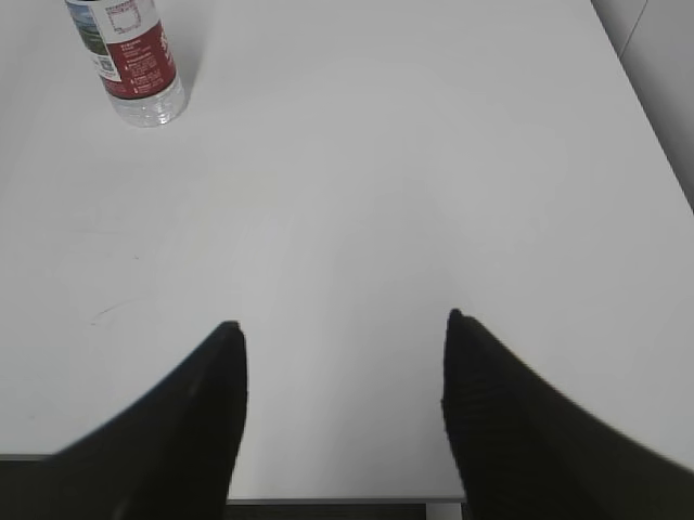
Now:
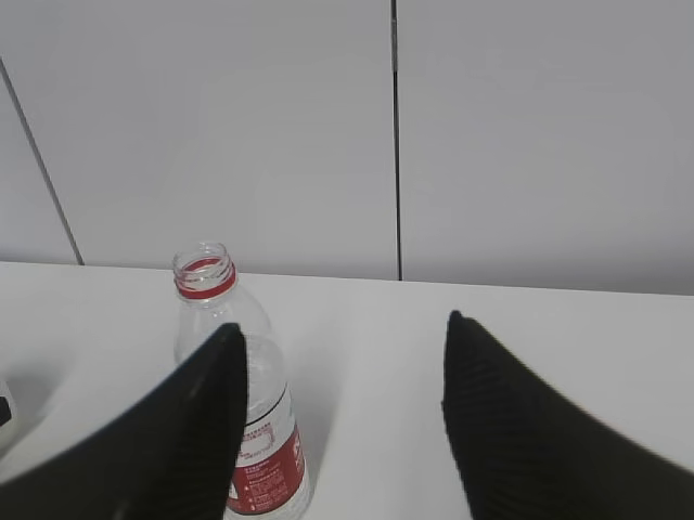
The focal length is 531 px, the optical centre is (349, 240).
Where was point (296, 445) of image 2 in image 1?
[163, 40]
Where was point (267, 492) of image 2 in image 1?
[144, 74]
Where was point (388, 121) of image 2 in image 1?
out of view
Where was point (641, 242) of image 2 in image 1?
out of view
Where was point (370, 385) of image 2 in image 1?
[232, 33]
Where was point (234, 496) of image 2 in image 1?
[117, 79]
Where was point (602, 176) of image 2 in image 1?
out of view
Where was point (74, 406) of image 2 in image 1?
out of view
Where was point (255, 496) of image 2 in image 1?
[135, 78]
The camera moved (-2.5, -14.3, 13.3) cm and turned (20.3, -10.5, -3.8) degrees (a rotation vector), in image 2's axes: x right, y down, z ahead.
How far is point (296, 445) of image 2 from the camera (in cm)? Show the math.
In image 1: (163, 40)
Lens distortion: small
Without the rotation = (163, 40) rotated by (-20.3, 10.5, 3.8) degrees = (282, 234)
Disparity in y = 234 − 445 = -211 px
Pixels from centre = 234 − 240 = -6 px
Depth = (focal length × move down − pixels from centre × move ahead) / disparity = (531 × (-14.3) − (-6) × 13.3) / (-211) = (-7593.3 − (-79.8)) / (-211) = -7513.5 / (-211) = 35.6 cm
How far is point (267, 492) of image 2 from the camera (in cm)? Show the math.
In image 1: (144, 74)
Lens distortion: small
Without the rotation = (144, 74) rotated by (-20.3, 10.5, 3.8) degrees = (261, 262)
Disparity in y = 262 − 492 = -230 px
Pixels from centre = 262 − 240 = 22 px
Depth = (focal length × move down − pixels from centre × move ahead) / disparity = (531 × (-14.3) − 22 × 13.3) / (-230) = (-7593.3 − 292.6) / (-230) = -7885.9 / (-230) = 34.3 cm
